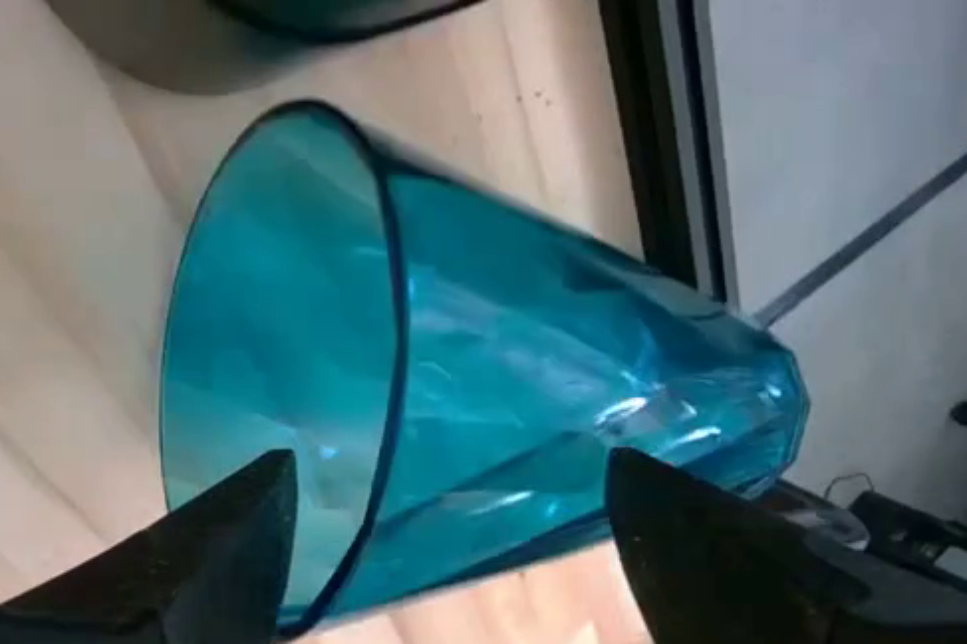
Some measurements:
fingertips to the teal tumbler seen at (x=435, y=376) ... 0.9 in
